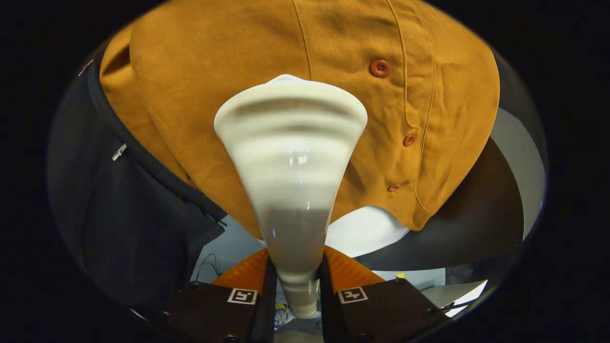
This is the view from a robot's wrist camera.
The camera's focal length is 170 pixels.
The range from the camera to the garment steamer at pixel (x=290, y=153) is 9.9 cm.
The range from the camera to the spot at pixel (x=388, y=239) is 27.9 cm.
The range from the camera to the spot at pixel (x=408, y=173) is 16.2 cm.
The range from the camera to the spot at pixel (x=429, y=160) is 15.1 cm.
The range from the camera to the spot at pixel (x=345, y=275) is 8.7 cm.
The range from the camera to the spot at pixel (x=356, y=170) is 15.8 cm.
